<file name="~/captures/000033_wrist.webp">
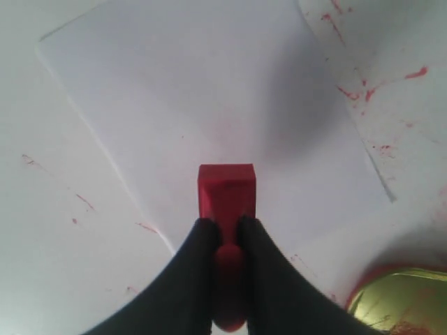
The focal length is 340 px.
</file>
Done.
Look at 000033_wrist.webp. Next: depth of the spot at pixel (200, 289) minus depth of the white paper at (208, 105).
-8 cm
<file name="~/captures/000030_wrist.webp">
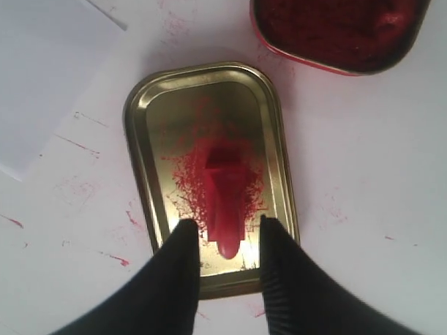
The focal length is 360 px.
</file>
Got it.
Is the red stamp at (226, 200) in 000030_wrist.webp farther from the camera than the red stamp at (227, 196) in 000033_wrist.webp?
Yes
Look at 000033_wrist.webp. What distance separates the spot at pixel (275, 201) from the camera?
17 cm
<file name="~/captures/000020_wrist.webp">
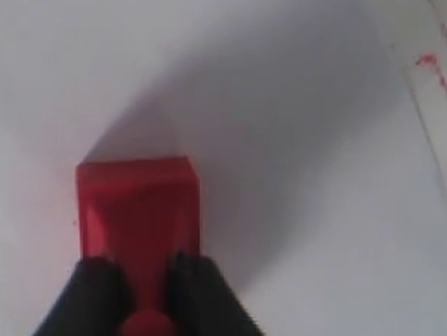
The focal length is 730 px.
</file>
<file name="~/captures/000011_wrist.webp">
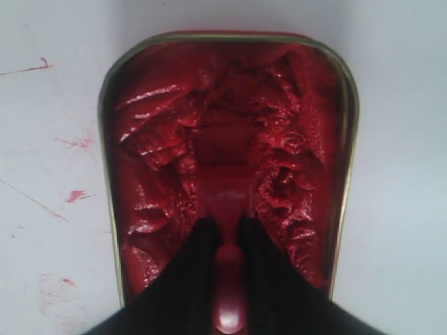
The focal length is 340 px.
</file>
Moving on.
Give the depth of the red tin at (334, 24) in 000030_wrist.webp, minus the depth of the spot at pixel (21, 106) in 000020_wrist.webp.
6 cm
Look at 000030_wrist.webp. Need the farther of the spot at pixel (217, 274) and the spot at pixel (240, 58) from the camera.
The spot at pixel (217, 274)
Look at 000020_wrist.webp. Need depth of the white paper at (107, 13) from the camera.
12 cm
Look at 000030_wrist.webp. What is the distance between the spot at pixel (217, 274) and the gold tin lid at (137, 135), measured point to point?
10 cm
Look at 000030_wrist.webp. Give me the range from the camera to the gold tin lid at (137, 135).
20 cm
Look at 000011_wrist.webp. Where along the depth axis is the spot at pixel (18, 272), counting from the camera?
17 cm
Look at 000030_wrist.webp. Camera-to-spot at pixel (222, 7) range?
19 cm
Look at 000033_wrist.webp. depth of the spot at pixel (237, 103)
15 cm
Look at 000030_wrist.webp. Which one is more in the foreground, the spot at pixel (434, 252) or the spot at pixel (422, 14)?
The spot at pixel (422, 14)
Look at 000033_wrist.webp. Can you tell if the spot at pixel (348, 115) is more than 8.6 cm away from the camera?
Yes
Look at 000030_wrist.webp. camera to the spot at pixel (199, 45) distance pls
19 cm
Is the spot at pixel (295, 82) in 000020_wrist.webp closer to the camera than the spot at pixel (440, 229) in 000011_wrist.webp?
Yes
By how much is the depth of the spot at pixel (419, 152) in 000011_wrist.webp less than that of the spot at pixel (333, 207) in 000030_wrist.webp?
6 cm
